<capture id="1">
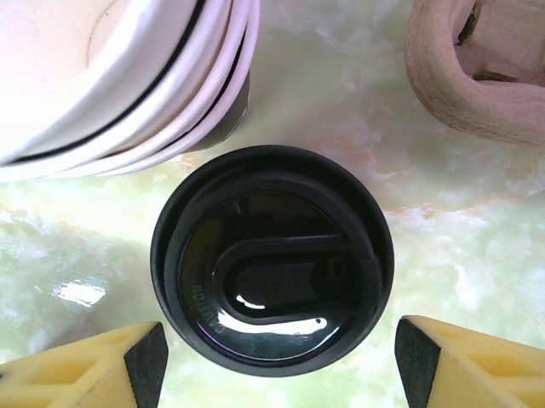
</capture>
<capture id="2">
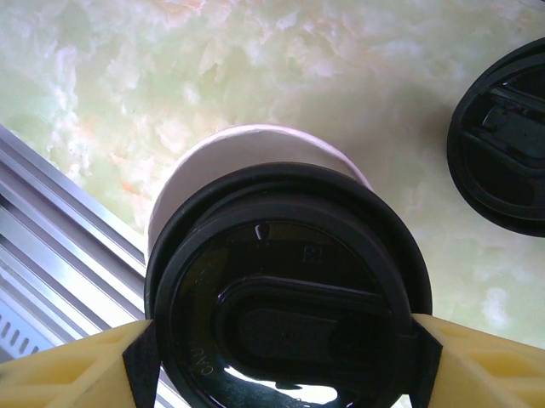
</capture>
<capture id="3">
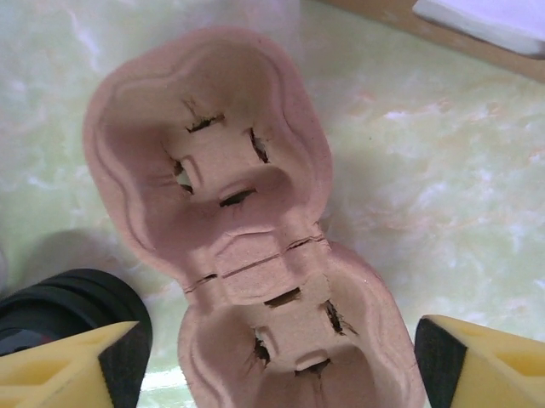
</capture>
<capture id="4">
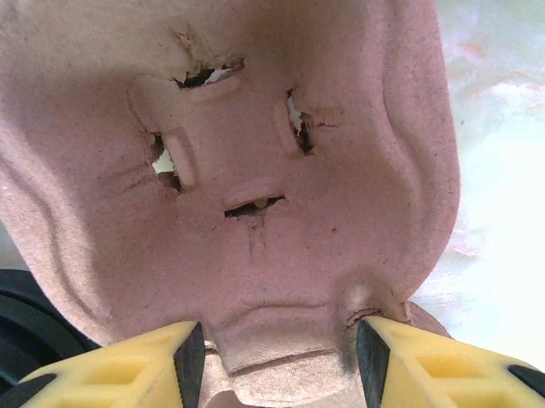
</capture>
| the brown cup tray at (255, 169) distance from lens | 11.3 cm |
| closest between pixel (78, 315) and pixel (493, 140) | pixel (78, 315) |
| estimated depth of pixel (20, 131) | 7.2 cm |
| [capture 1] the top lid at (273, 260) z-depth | 12.1 cm |
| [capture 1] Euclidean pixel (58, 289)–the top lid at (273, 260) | 16.2 cm |
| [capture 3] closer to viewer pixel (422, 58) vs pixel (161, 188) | pixel (161, 188) |
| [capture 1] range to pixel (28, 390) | 5.9 cm |
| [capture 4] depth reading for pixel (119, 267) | 8.9 cm |
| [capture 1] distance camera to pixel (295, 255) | 12.1 cm |
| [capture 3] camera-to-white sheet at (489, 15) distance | 17.7 cm |
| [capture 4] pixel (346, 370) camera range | 9.0 cm |
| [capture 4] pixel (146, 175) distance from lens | 9.9 cm |
